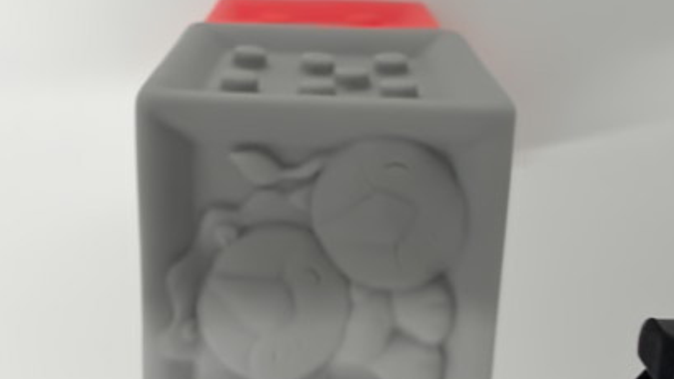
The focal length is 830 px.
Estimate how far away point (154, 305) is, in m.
0.123
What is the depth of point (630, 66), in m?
0.226
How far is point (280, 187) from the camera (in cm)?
12.1
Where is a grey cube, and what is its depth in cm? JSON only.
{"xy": [327, 167], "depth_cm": 12.0}
